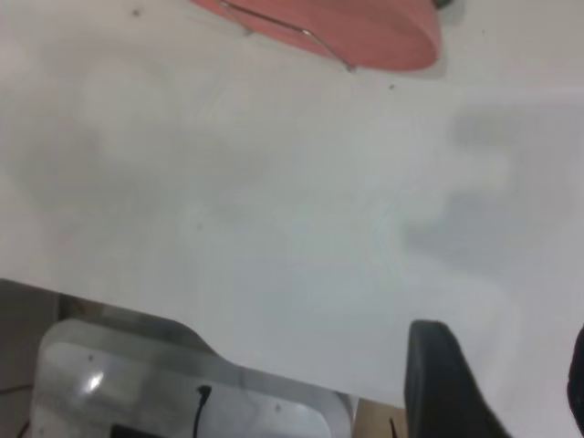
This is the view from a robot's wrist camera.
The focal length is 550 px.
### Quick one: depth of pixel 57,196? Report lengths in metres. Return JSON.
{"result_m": 0.473}

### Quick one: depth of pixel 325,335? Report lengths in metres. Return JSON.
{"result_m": 0.441}

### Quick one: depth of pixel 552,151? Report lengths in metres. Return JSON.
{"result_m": 0.387}

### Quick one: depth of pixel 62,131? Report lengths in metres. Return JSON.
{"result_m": 0.463}

